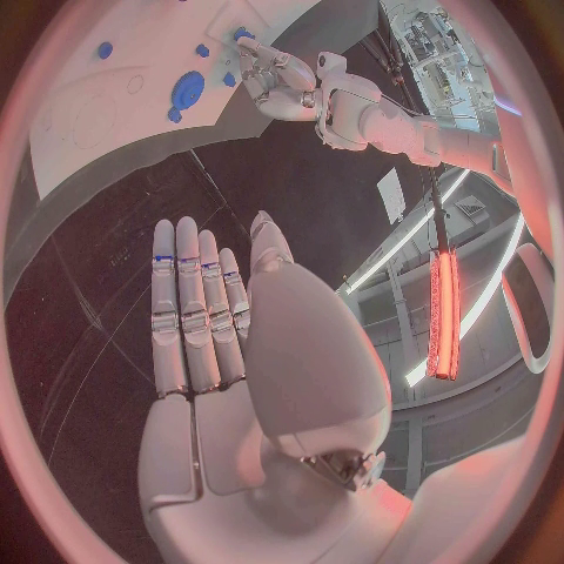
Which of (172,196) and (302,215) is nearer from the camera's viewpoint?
(172,196)

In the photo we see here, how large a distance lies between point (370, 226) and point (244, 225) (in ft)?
3.042

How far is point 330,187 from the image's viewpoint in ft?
3.171

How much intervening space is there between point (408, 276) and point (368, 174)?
106.36 inches

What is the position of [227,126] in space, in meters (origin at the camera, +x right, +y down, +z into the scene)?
(-0.145, -0.362, 0.369)

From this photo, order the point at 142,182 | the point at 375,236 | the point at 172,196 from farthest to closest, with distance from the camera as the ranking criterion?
the point at 375,236 > the point at 172,196 > the point at 142,182

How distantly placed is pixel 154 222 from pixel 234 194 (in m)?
0.517

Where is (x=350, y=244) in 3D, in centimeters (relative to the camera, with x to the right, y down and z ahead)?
(55.4, -21.4, 111.2)

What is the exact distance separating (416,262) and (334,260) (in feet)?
10.069

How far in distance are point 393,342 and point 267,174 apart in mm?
3022

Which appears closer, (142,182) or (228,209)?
(142,182)

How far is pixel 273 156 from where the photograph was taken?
87.8 centimetres

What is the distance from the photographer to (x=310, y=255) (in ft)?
3.701

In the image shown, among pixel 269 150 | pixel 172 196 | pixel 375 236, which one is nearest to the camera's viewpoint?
pixel 172 196

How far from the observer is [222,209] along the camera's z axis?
945 mm

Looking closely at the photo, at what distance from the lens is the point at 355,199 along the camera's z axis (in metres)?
0.995

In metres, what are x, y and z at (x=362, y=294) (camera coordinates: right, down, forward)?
(1.921, 0.250, 3.274)

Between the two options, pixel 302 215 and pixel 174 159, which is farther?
pixel 302 215

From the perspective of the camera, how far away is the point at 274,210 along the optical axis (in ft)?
3.303

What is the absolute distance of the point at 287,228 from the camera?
1055mm

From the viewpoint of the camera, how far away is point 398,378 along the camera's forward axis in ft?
6.511

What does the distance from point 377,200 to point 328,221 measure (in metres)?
0.426

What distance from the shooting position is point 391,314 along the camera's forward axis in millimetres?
2538
